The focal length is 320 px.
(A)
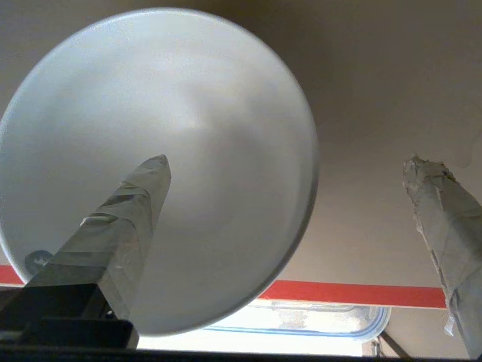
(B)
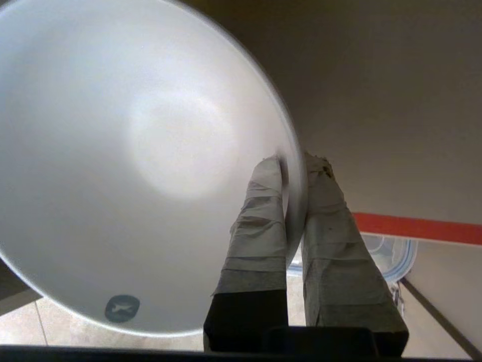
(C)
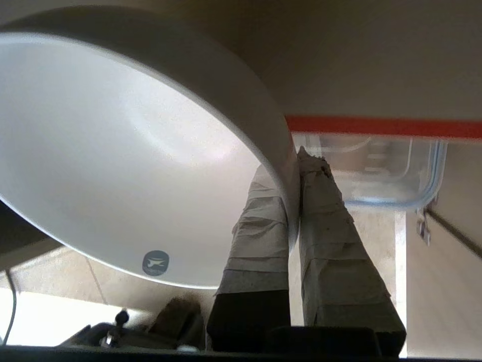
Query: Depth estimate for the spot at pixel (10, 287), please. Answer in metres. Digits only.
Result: 0.906
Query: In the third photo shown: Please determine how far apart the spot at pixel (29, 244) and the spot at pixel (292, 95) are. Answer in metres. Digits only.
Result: 0.268
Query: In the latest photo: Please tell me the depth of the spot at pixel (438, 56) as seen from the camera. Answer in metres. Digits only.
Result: 0.149
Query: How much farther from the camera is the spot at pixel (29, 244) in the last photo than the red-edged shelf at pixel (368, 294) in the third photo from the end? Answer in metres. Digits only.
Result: 0.140
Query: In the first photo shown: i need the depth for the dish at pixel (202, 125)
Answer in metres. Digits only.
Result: 0.165
